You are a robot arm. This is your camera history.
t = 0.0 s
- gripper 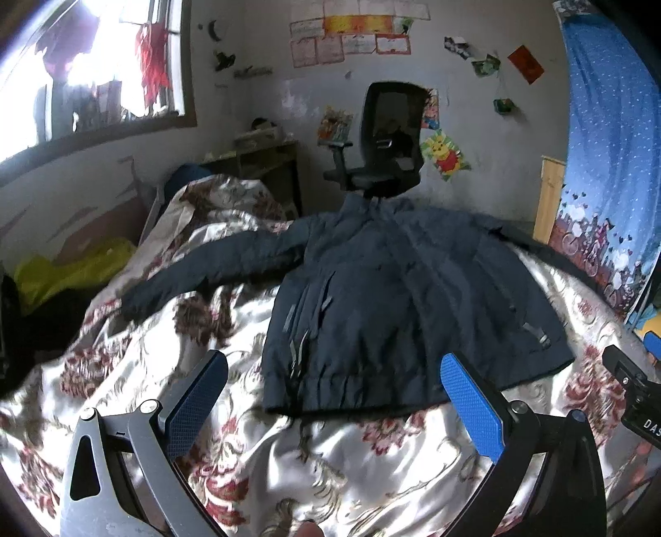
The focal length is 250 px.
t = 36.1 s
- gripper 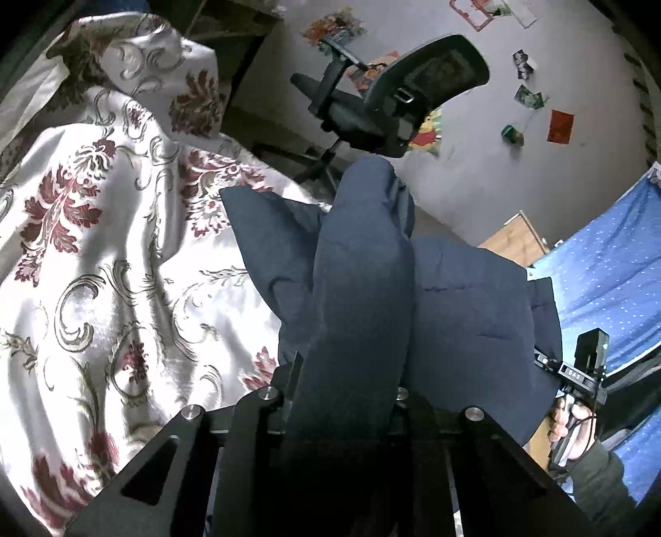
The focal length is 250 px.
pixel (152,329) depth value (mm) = 188
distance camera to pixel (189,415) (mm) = 65
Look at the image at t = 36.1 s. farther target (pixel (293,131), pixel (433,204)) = pixel (433,204)
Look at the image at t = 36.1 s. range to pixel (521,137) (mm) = 1307
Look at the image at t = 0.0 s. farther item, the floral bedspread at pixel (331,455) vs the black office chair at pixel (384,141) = black office chair
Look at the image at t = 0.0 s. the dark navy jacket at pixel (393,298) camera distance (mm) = 356
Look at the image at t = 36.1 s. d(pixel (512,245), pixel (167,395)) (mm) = 1626
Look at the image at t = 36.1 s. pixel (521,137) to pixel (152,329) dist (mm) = 2272
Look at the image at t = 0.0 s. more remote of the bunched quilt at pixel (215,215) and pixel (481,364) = bunched quilt at pixel (215,215)
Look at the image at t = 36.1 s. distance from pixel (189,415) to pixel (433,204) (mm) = 2279
